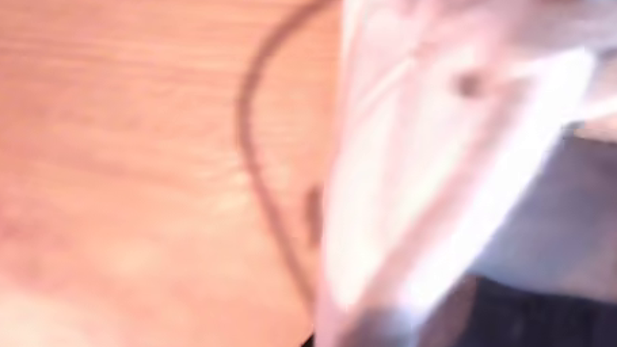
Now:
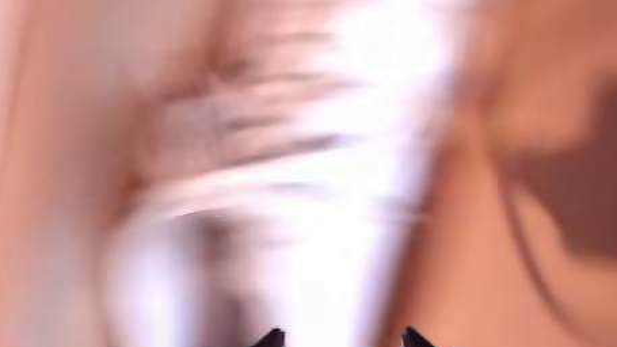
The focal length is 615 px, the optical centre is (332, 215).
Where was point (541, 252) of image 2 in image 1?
out of view
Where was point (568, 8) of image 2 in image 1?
out of view
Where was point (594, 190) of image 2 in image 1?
out of view
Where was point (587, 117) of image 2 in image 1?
out of view
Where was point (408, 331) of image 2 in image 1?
on the gripper
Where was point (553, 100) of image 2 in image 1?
out of view
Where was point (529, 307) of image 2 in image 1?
out of view
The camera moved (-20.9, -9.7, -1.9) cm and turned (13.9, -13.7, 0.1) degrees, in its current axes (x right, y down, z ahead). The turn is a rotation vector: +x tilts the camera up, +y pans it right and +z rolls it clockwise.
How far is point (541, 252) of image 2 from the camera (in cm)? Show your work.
In image 1: out of view, so can't triangulate
Estimated depth: about 24.7 cm
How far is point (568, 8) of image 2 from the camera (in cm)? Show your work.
In image 1: out of view, so can't triangulate
Estimated depth: about 24.1 cm
